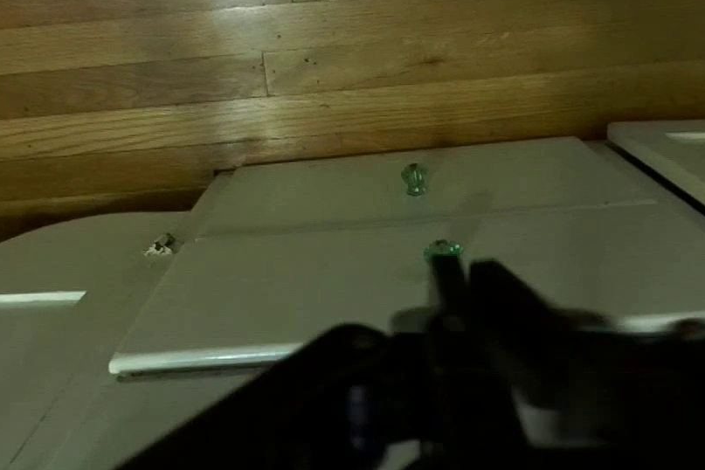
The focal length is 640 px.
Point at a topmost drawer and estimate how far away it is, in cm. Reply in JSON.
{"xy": [544, 172], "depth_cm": 71.3}
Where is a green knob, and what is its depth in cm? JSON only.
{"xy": [412, 175], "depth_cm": 68.5}
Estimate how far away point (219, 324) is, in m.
0.460
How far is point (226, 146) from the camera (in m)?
0.884
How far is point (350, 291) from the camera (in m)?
0.486
